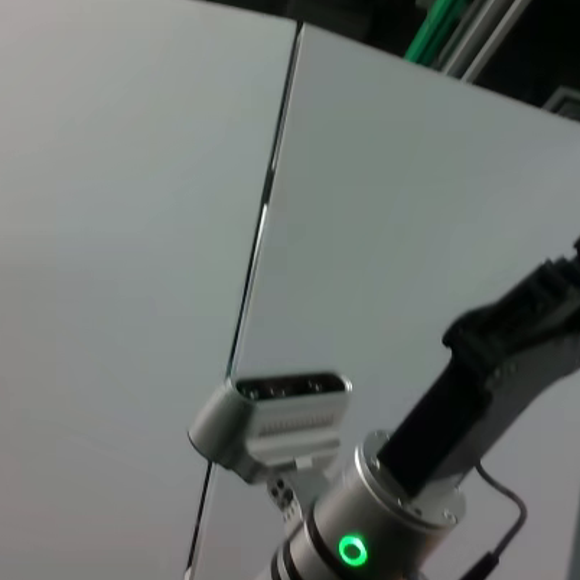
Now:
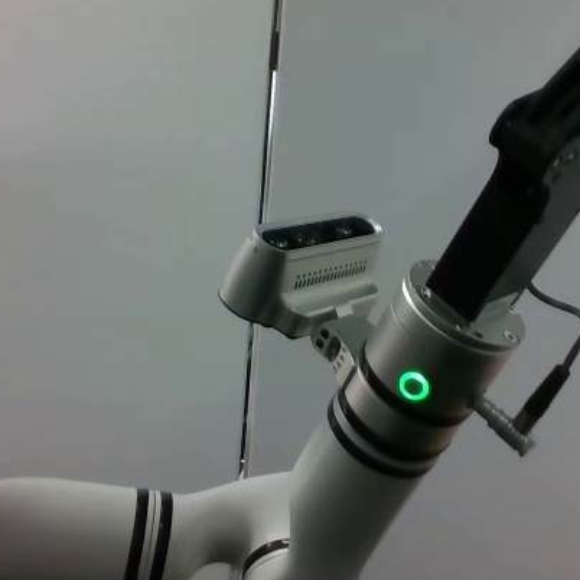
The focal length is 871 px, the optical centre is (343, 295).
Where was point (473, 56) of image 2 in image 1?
[454, 213]
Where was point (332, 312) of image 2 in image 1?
[291, 463]
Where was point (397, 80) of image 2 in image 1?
[380, 227]
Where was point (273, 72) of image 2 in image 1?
[264, 206]
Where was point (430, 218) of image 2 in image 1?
[398, 361]
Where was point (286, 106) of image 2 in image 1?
[272, 240]
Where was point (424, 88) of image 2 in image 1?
[405, 238]
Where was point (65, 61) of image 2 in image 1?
[68, 176]
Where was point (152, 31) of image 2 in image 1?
[154, 157]
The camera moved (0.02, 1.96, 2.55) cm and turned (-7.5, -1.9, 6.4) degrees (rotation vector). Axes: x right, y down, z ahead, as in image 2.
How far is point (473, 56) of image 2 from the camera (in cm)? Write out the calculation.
In image 1: (454, 213)
Lens distortion: small
Corrected for the turn = (454, 213) rotated by (7.5, 1.9, -6.4) degrees = (470, 81)
Disparity in y = 81 - 56 = 25 px
Pixels from centre = 81 - 295 = -214 px
Depth = (focal length * move down - pixels from centre * move ahead) / disparity = (871 * 1.96 - (-214) * 2.55) / 25 = (1707.16 - (-545.7)) / 25 = 2252.86 / 25 = 90.1 cm
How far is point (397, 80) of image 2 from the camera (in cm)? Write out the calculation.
In image 1: (380, 227)
Lens distortion: small
Corrected for the turn = (380, 227) rotated by (7.5, 1.9, -6.4) degrees = (396, 105)
Disparity in y = 105 - 80 = 25 px
Pixels from centre = 105 - 295 = -190 px
Depth = (focal length * move down - pixels from centre * move ahead) / disparity = (871 * 1.96 - (-190) * 2.55) / 25 = (1707.16 - (-484.5)) / 25 = 2191.66 / 25 = 87.7 cm
